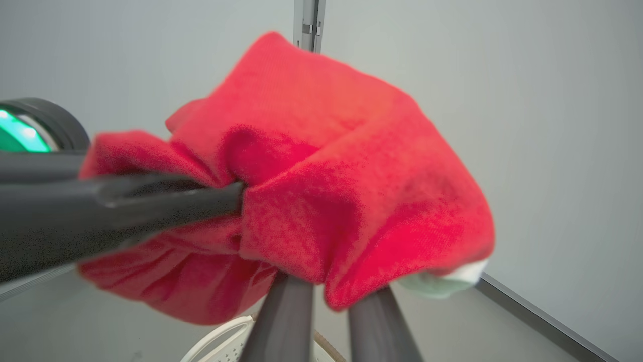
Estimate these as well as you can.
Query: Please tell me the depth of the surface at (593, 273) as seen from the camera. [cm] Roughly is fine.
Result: I'd estimate 42 cm.
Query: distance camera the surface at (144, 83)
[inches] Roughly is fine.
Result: Approximately 17 in.
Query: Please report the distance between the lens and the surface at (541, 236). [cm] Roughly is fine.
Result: About 46 cm from the camera.
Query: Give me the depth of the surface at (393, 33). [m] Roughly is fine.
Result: That's 0.53 m.
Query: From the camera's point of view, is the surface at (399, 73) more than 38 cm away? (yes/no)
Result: Yes
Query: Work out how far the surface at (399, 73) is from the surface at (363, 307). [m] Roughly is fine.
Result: Around 0.58 m, point to point.
